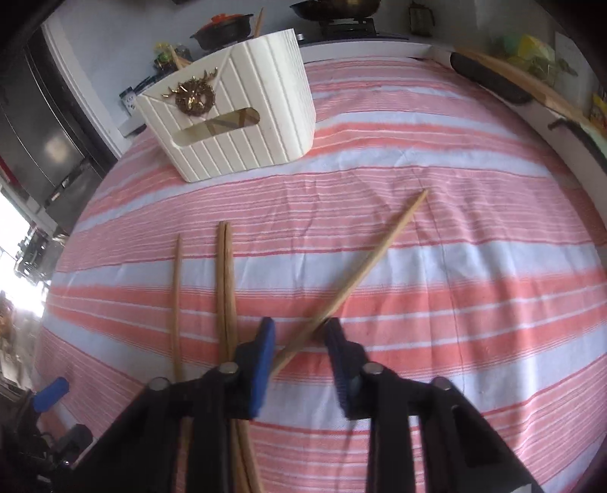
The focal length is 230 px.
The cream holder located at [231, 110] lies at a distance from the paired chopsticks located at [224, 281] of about 14cm.
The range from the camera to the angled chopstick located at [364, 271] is 14cm.
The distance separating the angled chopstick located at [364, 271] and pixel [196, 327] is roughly 11cm.
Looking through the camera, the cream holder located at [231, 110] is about 16cm away.
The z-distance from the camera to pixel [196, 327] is 14cm.
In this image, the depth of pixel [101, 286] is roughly 19cm.
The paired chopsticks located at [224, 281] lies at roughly 15cm from the camera.
